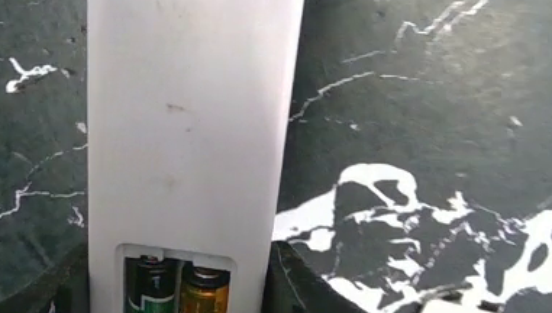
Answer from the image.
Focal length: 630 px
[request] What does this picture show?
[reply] A pale device, probably a remote control, is seen from the back with two batteries in its open compartment, against a dark surface with white veins.
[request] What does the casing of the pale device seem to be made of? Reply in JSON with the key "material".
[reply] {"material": "plastic"}
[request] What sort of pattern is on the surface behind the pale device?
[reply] It has a marble-like pattern of irregular white veins and patches on a dark background.
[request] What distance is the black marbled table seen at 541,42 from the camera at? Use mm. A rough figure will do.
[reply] 152 mm.
